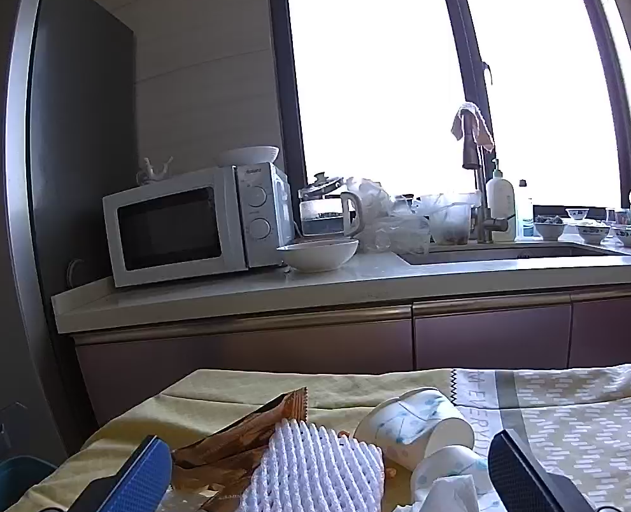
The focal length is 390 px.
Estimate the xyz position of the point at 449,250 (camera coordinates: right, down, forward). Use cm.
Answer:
(39.4, -2.6, 111.1)

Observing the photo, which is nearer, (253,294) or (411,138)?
(253,294)

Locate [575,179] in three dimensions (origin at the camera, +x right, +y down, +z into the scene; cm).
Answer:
(102.9, -36.1, 131.1)

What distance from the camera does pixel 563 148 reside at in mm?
1304

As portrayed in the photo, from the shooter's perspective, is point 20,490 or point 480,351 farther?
point 480,351

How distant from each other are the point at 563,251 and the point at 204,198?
1.042 m

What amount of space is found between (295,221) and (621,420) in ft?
3.480

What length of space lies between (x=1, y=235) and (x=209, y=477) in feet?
2.430

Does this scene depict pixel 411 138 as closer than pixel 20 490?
No

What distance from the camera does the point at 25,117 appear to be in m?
0.672

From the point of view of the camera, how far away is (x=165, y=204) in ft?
2.948

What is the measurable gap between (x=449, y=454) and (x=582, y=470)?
0.442 ft

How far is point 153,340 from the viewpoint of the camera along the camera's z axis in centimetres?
71.7

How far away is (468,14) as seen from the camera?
4.100 feet

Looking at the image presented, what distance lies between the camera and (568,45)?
1246 millimetres

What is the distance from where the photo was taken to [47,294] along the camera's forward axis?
0.725 metres

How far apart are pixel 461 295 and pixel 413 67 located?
0.999 meters

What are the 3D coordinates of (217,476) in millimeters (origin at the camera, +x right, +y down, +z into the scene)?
(-64, 136, 212)

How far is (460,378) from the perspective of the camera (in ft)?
1.329

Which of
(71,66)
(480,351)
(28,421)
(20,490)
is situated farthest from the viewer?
(71,66)

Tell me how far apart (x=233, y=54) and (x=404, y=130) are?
65.1cm

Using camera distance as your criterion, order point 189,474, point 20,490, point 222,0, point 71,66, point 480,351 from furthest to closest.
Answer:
point 222,0
point 71,66
point 480,351
point 20,490
point 189,474

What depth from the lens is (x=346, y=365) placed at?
27.50 inches
